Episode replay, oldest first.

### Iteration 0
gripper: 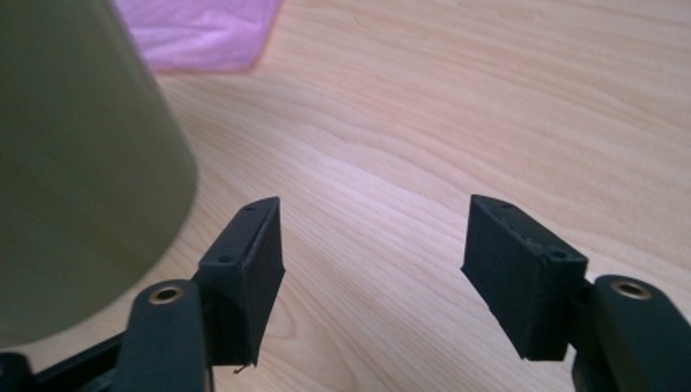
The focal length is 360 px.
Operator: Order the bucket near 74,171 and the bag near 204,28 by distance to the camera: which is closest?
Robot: The bucket
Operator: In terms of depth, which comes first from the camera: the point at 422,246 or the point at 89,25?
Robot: The point at 89,25
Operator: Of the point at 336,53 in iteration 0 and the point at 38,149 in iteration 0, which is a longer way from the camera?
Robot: The point at 336,53 in iteration 0

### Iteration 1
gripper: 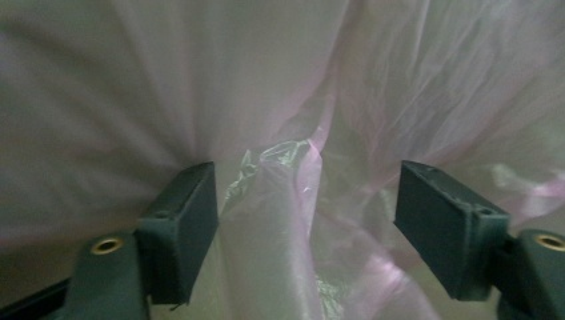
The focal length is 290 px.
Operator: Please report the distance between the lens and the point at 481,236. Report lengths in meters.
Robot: 0.07 m
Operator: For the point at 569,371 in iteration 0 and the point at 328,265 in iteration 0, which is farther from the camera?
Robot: The point at 328,265 in iteration 0
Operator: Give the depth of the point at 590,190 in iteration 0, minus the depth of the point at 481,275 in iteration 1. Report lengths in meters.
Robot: 0.12 m
